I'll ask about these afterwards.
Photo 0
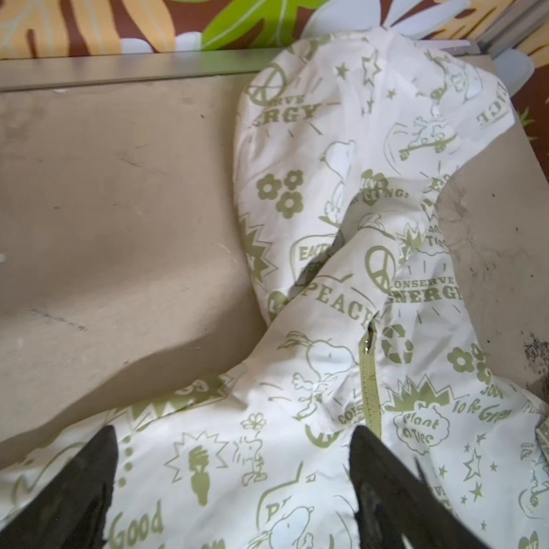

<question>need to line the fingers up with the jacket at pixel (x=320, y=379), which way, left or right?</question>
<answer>With respect to the fingers, the jacket at pixel (x=320, y=379) is located on the right.</answer>
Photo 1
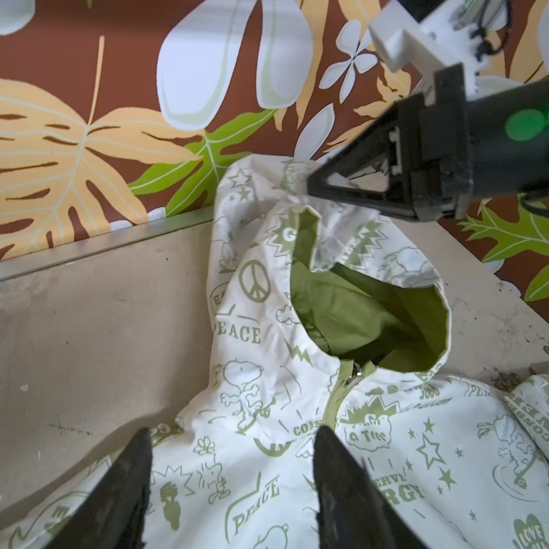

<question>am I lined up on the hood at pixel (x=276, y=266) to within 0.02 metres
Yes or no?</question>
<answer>no</answer>
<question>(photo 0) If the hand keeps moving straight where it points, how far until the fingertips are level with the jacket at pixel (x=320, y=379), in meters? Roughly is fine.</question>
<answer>The remaining forward travel before the fingers are even with the jacket at pixel (x=320, y=379) is 0.06 metres.</answer>
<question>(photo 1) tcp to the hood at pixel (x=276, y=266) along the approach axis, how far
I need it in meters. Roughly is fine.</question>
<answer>The axial distance from the jaws to the hood at pixel (x=276, y=266) is 0.14 metres.</answer>
